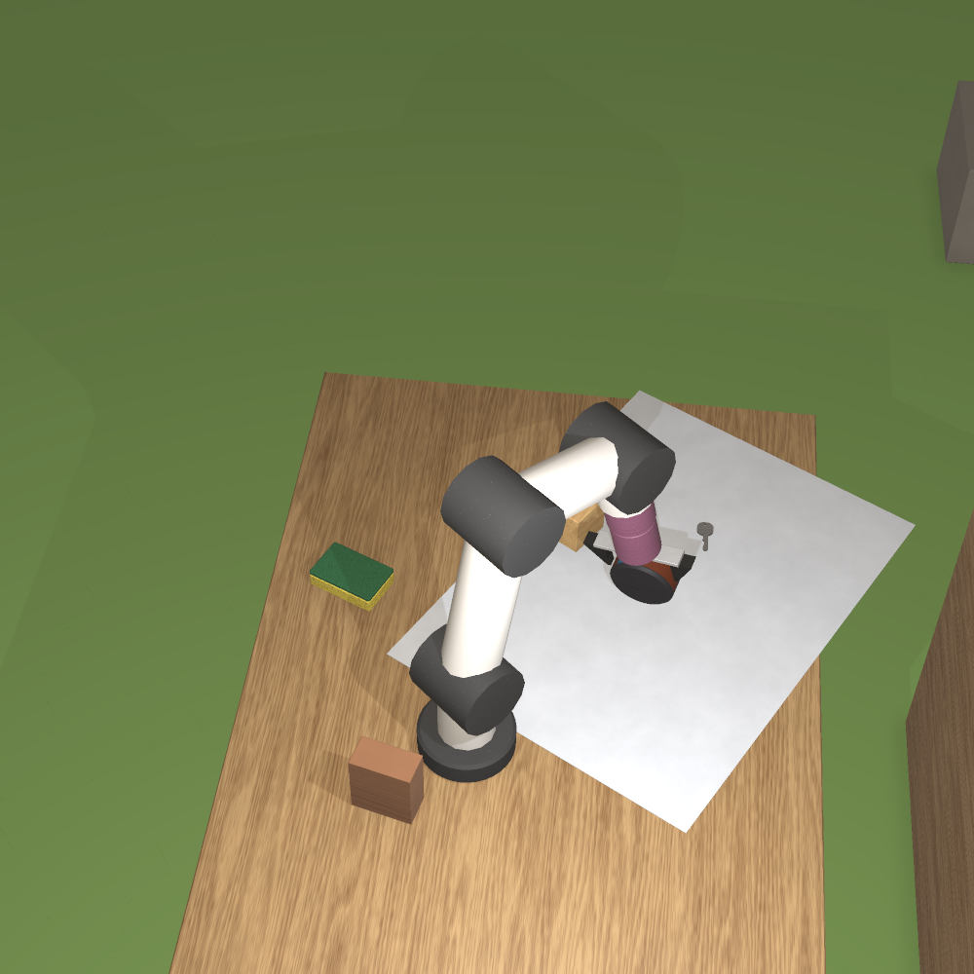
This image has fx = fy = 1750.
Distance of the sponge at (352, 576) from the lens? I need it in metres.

2.28

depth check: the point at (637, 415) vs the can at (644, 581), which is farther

point at (637, 415)

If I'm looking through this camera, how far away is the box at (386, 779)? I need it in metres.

2.00

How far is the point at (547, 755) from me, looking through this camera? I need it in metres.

2.12

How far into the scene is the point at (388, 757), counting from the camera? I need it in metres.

2.01

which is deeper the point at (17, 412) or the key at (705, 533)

point at (17, 412)

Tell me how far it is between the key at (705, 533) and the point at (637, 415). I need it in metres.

0.24

